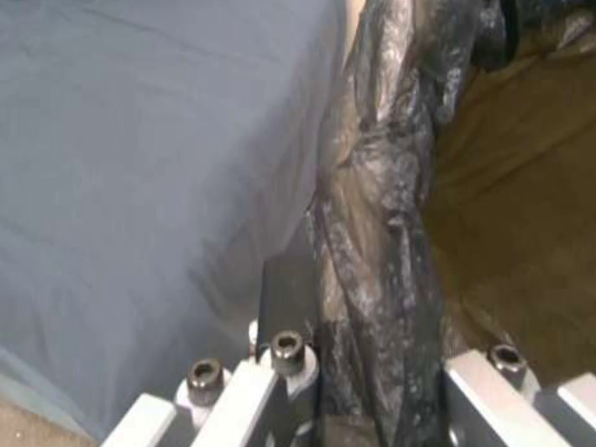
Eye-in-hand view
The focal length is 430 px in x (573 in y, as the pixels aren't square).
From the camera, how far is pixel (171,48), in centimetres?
58.9
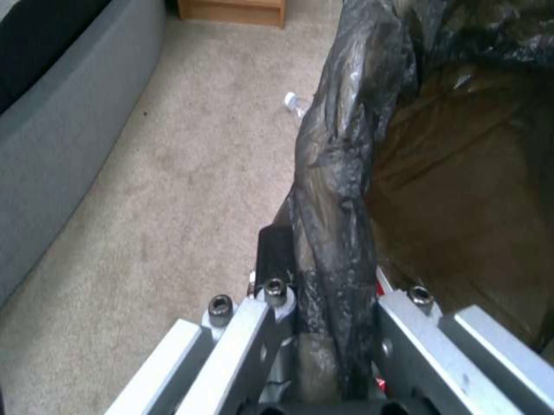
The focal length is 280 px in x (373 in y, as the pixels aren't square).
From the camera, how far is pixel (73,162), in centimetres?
59.4
